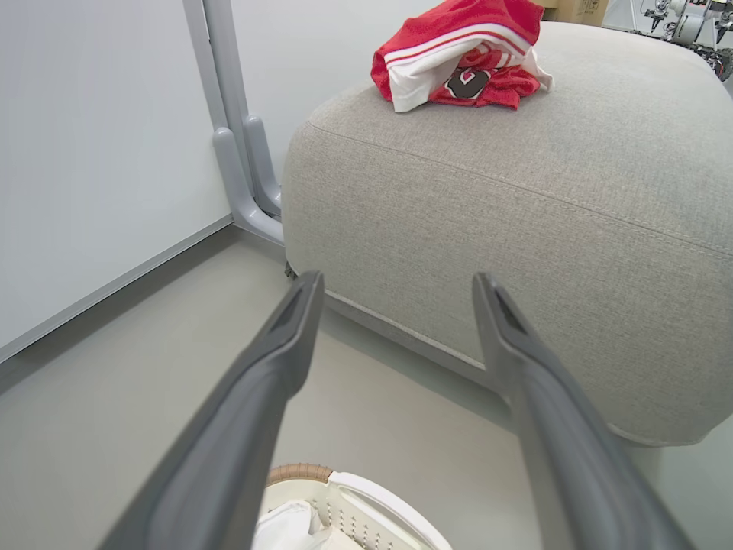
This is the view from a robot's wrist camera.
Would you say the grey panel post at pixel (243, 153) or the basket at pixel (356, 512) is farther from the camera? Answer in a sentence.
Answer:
Of the grey panel post at pixel (243, 153) and the basket at pixel (356, 512), the one farther from the camera is the grey panel post.
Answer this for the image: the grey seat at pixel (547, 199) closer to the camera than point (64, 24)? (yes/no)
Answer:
Yes.
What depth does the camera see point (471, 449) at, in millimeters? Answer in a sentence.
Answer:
Point (471, 449) has a depth from the camera of 488 millimeters.
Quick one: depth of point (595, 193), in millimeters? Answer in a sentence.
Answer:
The distance between the lens and point (595, 193) is 322 millimeters.
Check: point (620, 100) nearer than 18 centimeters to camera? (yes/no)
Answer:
No.
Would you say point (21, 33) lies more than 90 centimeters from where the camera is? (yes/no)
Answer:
No.
